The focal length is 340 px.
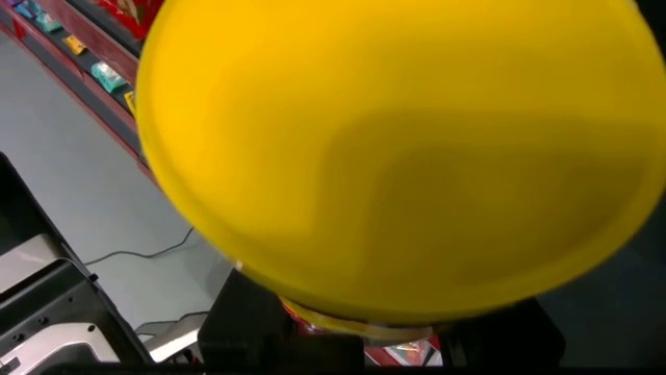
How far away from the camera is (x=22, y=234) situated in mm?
460

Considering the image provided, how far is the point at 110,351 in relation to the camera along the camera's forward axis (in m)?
0.399

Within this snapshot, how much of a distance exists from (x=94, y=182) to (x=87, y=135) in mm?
258

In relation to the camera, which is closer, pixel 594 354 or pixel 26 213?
pixel 594 354

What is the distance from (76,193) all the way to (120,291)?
0.474m

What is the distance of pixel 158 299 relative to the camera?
3.965 ft

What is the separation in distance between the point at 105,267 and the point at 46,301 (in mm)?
997

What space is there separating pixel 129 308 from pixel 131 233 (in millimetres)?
278

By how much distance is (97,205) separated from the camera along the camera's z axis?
53.91 inches

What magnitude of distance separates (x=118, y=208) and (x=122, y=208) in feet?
0.055

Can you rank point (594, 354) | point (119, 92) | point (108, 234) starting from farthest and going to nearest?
point (108, 234) > point (119, 92) > point (594, 354)

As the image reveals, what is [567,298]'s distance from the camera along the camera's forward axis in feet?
0.899

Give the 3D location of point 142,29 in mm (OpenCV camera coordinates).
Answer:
(-238, -201, 430)

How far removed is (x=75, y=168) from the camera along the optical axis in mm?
1447

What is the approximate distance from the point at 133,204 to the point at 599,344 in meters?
1.487

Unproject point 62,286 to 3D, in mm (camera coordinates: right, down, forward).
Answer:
(-334, 121, 427)

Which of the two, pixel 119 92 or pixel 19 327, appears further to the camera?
pixel 119 92

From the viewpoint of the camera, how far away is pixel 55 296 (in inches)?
16.60

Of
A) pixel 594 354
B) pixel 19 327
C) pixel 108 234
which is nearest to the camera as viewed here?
pixel 594 354

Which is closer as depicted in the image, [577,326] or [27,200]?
[577,326]

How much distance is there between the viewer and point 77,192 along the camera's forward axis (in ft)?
4.580

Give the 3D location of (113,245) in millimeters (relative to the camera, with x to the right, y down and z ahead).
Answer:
(-824, 211, 1299)

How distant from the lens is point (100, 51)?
470mm
